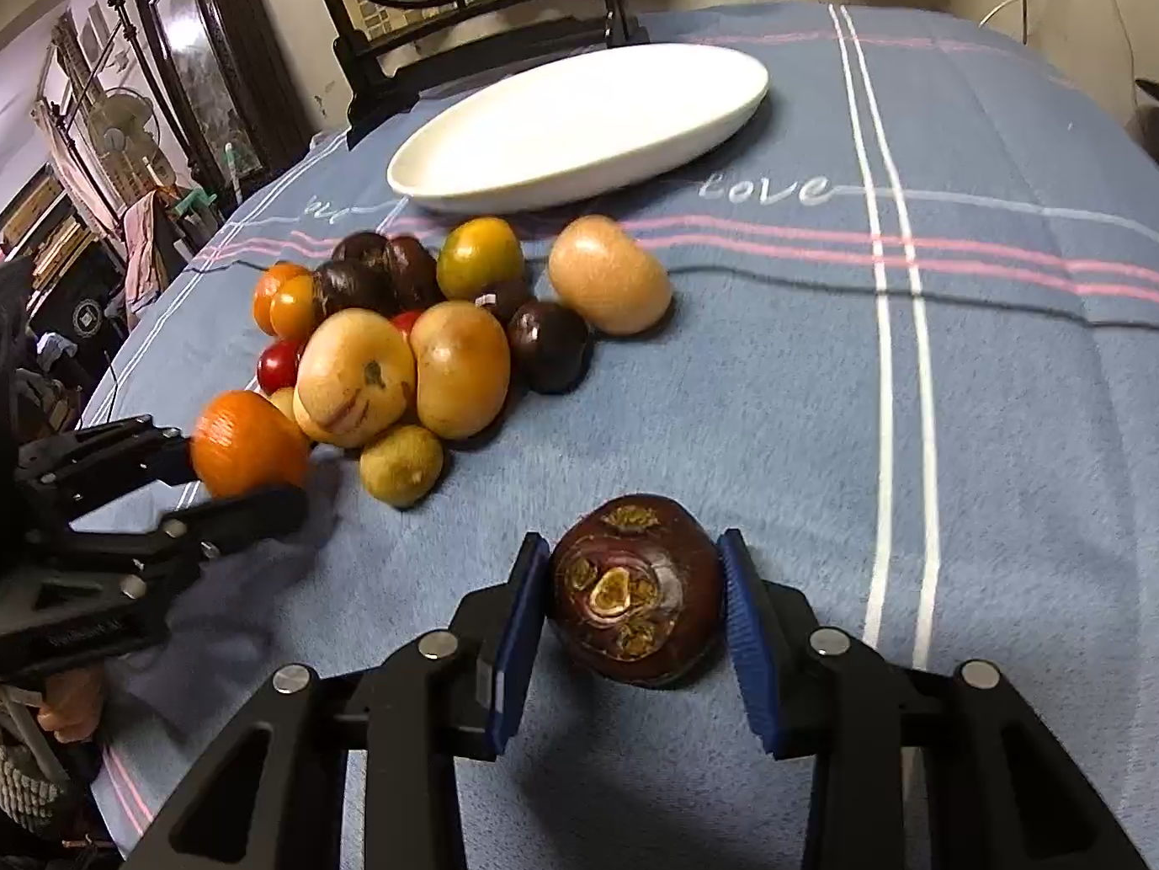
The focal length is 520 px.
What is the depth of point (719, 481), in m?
0.140
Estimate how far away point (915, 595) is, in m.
0.107
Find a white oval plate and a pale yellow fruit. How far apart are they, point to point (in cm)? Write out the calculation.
White oval plate: at (603, 120), depth ~ 31.9 cm
Pale yellow fruit: at (603, 276), depth ~ 16.4 cm
Offset in the image plane ~ 16.0 cm
Depth offset = 31.9 - 16.4 = 15.5 cm
Total distance = sqrt(offset in the image plane**2 + depth offset**2) = sqrt(16.0**2 + 15.5**2) = 22.3 cm
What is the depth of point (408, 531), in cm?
15.1
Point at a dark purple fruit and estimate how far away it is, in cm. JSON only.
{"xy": [635, 607], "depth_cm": 10.0}
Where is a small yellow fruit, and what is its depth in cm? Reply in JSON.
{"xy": [401, 462], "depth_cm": 15.0}
